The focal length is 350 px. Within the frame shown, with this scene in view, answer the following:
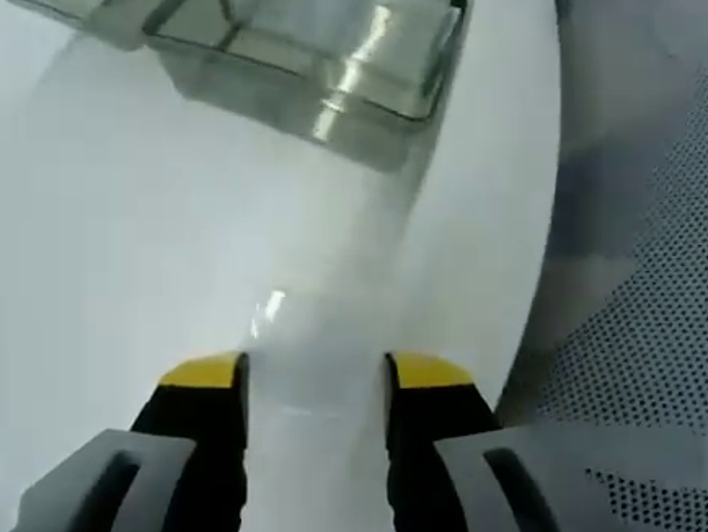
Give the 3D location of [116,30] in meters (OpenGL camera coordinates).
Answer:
(-0.097, 0.095, -0.093)

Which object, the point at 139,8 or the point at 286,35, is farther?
the point at 286,35

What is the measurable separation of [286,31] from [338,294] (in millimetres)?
131

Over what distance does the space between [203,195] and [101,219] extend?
0.053 meters

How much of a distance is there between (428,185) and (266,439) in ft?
0.424

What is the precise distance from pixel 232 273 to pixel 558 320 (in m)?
0.155

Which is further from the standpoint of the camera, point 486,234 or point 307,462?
point 486,234

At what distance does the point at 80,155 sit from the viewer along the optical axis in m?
0.129

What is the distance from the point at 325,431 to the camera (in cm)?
13.2

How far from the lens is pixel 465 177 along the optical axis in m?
0.152

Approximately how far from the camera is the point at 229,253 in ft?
0.443

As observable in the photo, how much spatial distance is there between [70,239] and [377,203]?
0.481 feet

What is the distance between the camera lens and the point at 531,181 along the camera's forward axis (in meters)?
0.157

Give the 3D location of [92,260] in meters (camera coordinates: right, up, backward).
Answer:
(-0.118, -0.002, -0.126)

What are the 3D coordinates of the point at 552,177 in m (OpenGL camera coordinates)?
(0.107, 0.042, -0.159)

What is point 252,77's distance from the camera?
3.93 inches

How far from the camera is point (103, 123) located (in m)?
0.132

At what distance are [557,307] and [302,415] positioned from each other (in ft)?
0.424

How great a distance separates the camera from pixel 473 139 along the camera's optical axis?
155mm

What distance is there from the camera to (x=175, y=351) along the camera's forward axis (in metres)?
0.128
